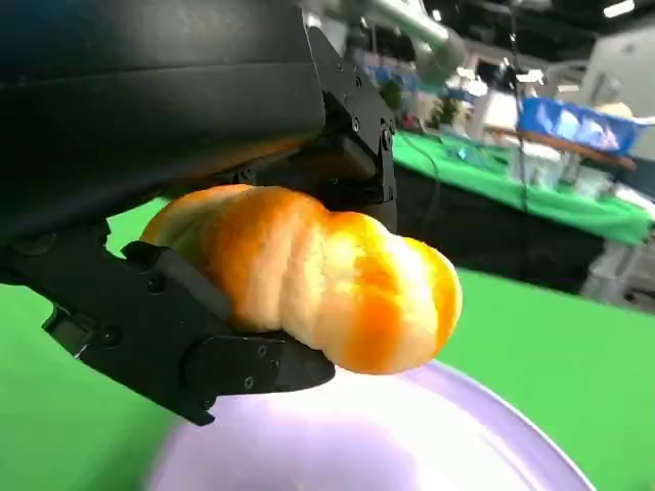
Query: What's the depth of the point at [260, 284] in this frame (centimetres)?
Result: I'd say 9.9 cm.
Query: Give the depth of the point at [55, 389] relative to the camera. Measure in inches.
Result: Maybe 7.8 in.
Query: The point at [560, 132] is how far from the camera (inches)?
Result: Roughly 32.5 in.
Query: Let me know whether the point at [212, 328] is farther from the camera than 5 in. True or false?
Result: false
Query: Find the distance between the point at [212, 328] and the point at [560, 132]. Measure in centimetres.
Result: 92.2 cm
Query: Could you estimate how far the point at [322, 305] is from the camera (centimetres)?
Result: It's about 10.3 cm away.
